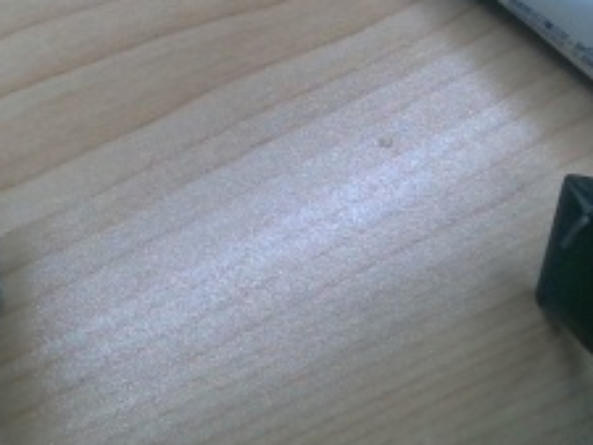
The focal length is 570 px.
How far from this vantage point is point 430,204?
0.11 metres

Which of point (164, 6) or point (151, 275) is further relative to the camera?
point (164, 6)

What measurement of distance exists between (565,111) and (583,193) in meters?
0.05

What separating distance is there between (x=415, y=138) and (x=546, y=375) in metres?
0.05

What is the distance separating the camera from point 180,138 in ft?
0.36

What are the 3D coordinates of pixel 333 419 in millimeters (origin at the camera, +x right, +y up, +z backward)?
(6, -32, -94)

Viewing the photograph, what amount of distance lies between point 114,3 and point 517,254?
9.5cm

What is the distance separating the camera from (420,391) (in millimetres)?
98

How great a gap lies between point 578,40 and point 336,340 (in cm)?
7.3

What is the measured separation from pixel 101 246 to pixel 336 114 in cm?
5.2

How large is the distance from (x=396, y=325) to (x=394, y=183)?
27 mm

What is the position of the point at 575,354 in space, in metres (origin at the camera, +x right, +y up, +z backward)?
(0.047, -0.022, -0.103)

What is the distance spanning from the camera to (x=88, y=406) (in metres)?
0.09

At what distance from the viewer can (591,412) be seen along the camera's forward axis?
100 millimetres

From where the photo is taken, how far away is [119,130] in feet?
0.35

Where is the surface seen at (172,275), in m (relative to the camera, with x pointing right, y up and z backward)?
(-0.022, -0.009, -0.099)

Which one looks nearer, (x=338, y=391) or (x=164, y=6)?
(x=338, y=391)

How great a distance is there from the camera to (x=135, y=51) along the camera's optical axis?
0.375 feet

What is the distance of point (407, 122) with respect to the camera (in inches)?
4.56

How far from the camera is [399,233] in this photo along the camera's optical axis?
4.22 inches
